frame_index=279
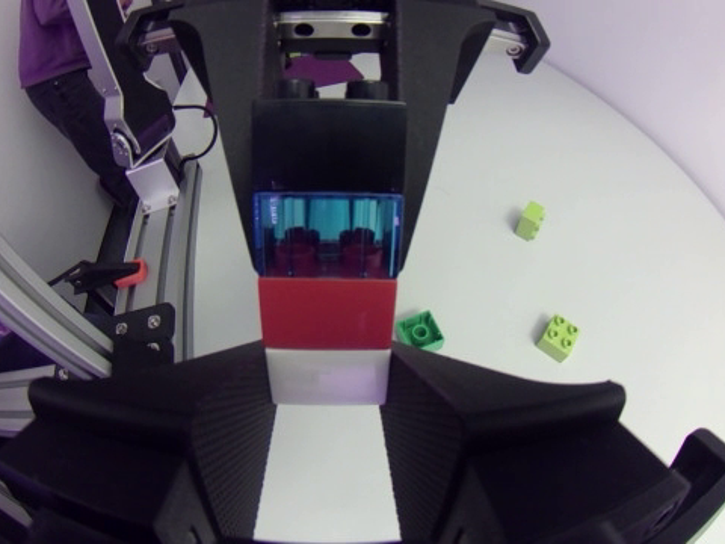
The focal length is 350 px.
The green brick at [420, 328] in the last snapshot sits 28.5cm from the camera.
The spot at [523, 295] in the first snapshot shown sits 31.8cm from the camera.
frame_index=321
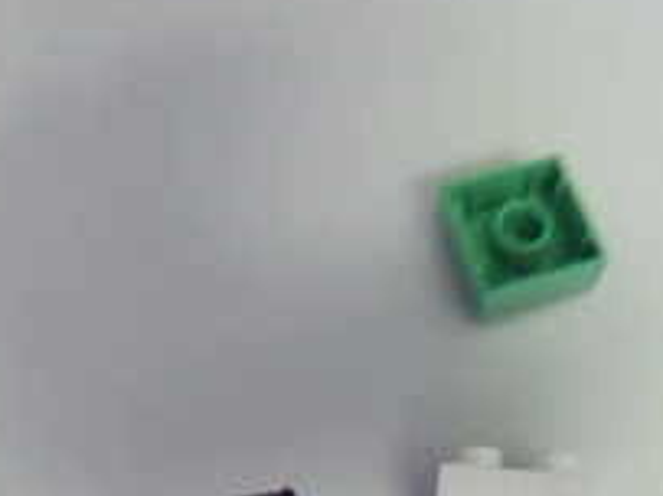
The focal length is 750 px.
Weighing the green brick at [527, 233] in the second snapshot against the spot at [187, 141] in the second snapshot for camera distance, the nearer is the green brick at [527, 233] in the second snapshot.
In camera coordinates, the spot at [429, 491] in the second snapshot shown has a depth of 16.8cm.
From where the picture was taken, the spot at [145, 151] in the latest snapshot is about 22.2cm away.
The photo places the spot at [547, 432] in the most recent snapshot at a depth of 17.0cm.
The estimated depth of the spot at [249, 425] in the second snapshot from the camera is 18.0cm.
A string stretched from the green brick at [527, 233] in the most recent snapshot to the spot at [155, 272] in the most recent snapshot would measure 10.1cm.
